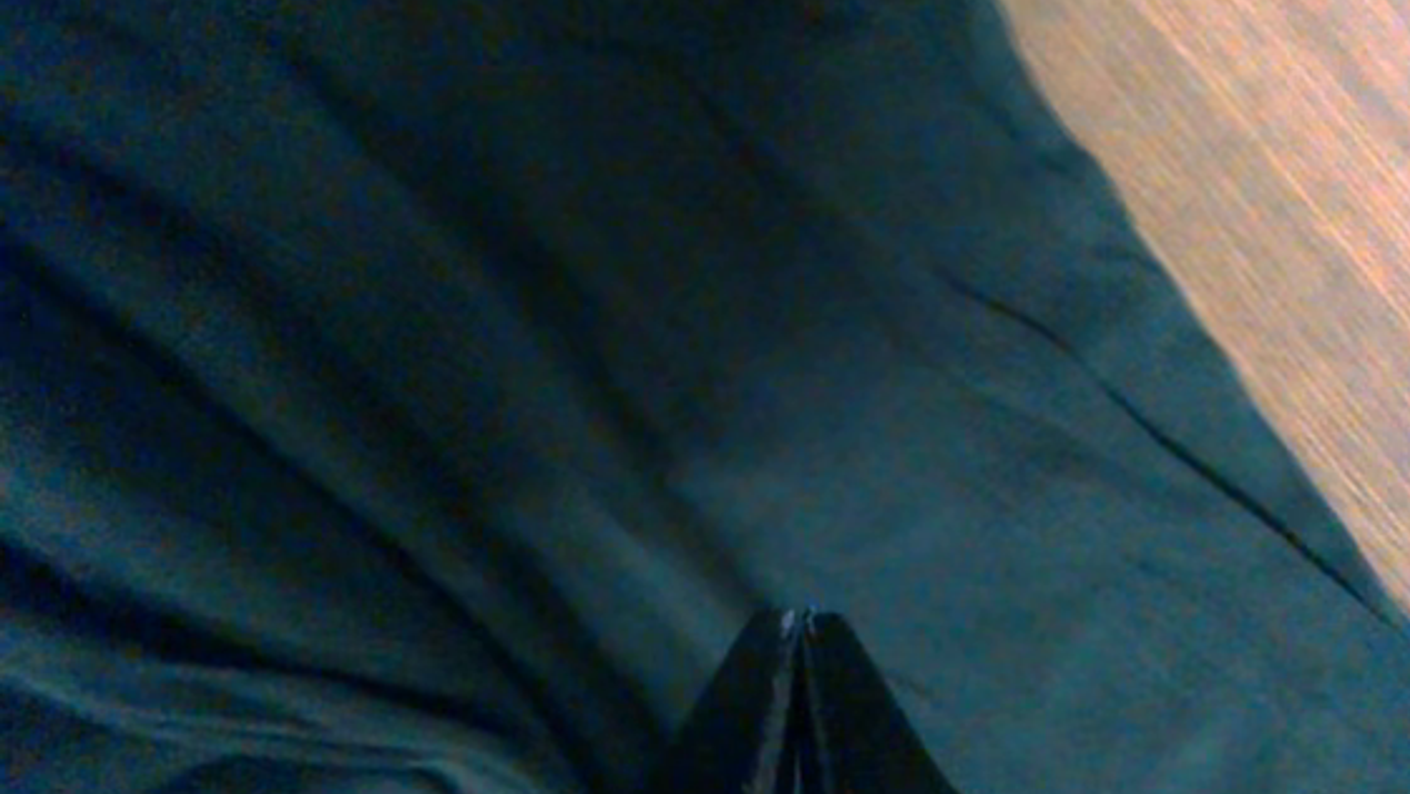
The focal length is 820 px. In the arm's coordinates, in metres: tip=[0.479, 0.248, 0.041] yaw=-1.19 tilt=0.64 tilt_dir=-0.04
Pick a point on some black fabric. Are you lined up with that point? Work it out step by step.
Black fabric: at (594, 315)
Spot straight below the gripper: (719, 598)
Offset right in the picture ≈ -0.022 m
Offset up in the picture ≈ 0.048 m
Picture right, in the arm's axes = (cos(yaw), sin(yaw)) = (cos(-1.19), sin(-1.19)) = (0.372, -0.928)
Picture up, in the arm's axes = (-sin(yaw), cos(yaw)) = (0.928, 0.372)
Move = offset right · picture right + offset up · picture up = -0.022 · (0.372, -0.928) + 0.048 · (0.928, 0.372) = (0.036, 0.038) m
New position = tip + move = (0.479, 0.248) + (0.036, 0.038) = (0.515, 0.286) m
Length of the move = √(0.036² + 0.038²) = 0.052 m
Lined up (within 0.02 m)? 0.052 ≥ 0.02, so no
